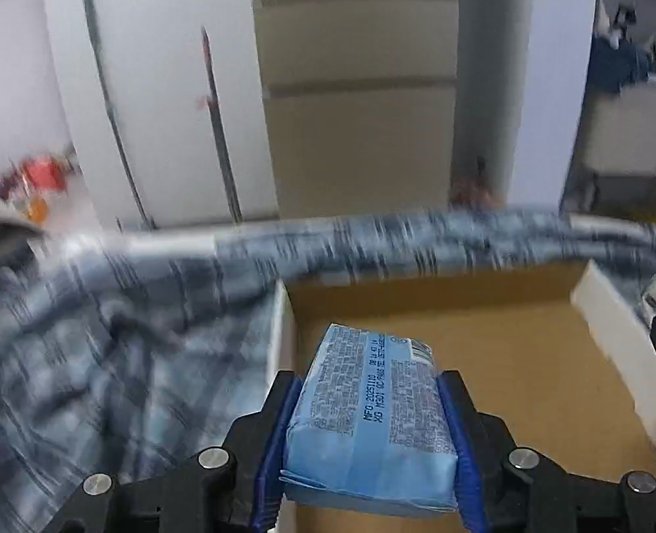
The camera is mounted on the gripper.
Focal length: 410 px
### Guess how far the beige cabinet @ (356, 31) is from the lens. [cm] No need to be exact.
89

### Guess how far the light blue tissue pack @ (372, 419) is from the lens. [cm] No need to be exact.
9

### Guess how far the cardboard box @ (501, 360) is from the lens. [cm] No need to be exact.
26

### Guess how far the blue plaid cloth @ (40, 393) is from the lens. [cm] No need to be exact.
22

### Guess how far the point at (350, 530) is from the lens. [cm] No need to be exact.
18

